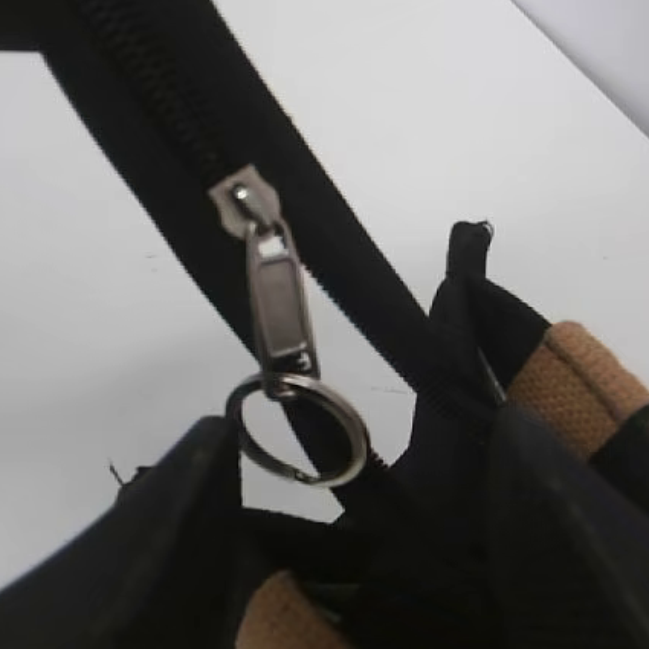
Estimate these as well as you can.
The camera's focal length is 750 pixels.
Robot, is the bag located at (x=535, y=561) under 0.055 metres from your finger tips? Yes or no?
Yes
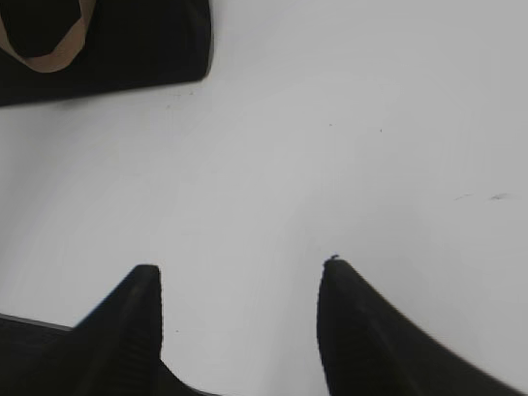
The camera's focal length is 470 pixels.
Robot, is the bag located at (x=12, y=45) under 0.6 metres from your finger tips? Yes or no?
Yes
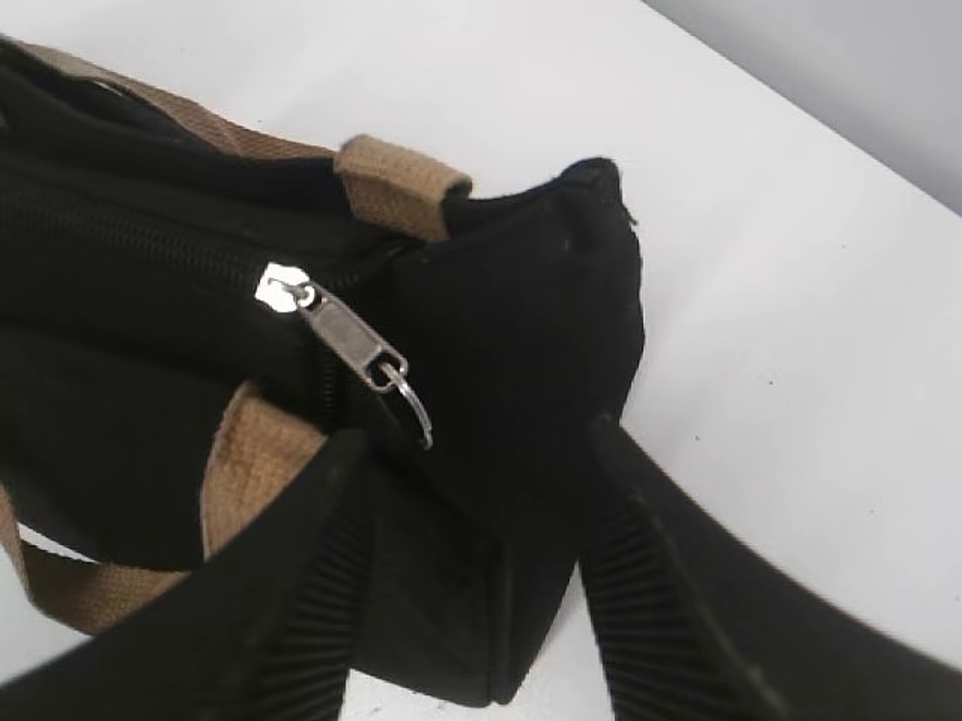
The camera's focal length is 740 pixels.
Robot, is the bag located at (x=325, y=376) under 0.09 metres from your finger tips? Yes or no?
Yes
